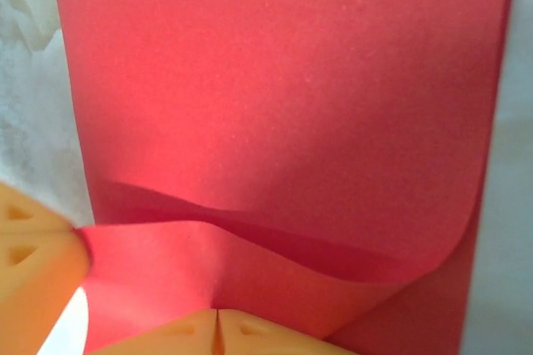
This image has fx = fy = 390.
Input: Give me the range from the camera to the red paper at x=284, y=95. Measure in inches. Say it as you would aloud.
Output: three inches
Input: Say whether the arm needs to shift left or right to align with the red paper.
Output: right
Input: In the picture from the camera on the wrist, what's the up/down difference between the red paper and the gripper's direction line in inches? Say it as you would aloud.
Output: two inches up
